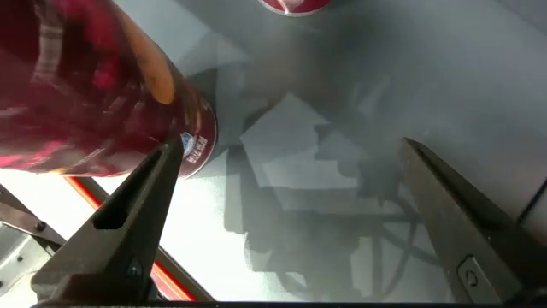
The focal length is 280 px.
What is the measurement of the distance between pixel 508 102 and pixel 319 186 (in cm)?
15.6

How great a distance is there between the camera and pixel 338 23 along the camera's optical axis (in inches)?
8.61

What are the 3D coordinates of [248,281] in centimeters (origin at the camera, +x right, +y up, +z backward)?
(-1.6, -8.1, -17.6)

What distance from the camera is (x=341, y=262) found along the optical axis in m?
0.180

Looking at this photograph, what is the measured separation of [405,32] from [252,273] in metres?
0.211

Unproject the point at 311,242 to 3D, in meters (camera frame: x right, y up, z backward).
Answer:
(0.025, -0.058, -0.182)

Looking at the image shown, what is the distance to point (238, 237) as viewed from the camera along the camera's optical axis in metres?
0.182

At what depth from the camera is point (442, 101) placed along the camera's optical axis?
0.678ft

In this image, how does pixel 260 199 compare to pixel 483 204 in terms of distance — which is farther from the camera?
pixel 260 199

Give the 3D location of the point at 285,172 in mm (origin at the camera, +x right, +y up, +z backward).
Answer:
(9, -13, -192)

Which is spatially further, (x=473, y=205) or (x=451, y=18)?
(x=451, y=18)

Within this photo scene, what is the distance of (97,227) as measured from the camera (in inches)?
2.96

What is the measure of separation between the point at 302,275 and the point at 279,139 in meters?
0.090

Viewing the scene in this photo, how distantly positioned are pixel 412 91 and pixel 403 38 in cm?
4.5

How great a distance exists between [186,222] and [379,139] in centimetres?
14.4

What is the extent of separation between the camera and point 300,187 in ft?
0.622

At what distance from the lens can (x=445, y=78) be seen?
0.211m

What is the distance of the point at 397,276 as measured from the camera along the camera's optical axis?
178 millimetres

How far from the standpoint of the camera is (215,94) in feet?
0.665

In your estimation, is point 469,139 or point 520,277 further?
point 469,139

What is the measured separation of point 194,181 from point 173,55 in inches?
3.79
